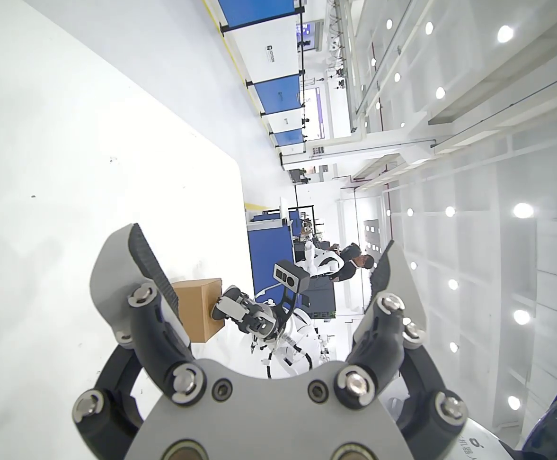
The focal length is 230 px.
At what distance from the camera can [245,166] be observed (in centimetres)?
371.2

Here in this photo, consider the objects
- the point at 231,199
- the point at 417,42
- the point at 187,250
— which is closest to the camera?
the point at 187,250

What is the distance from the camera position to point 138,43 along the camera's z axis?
135.0cm

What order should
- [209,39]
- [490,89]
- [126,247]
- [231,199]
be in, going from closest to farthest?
[126,247] → [231,199] → [209,39] → [490,89]

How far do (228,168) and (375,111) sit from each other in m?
7.377

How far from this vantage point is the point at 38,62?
0.188m

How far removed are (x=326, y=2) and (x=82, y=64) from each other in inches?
262.62

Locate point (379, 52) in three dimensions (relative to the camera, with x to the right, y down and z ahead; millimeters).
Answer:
(2501, -4378, 5497)

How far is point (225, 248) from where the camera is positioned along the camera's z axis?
647 millimetres

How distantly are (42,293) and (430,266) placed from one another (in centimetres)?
716.2

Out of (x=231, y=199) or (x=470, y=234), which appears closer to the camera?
(x=231, y=199)

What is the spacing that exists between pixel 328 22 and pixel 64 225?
715.3 centimetres

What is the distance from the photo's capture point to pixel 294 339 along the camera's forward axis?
0.442 meters

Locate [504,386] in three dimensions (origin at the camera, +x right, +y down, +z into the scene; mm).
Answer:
(4366, 2993, 3996)

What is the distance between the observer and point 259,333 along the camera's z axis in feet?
1.240

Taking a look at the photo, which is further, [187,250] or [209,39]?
[209,39]

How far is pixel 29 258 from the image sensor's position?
6.78 inches

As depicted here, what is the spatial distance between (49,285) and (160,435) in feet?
0.752

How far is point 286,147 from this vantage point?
679.0 cm

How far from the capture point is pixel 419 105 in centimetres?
489.5

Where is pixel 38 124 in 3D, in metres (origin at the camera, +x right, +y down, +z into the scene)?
(-0.226, -0.100, 0.188)

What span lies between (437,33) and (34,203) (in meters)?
6.177

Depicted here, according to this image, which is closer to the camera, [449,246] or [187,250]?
[187,250]
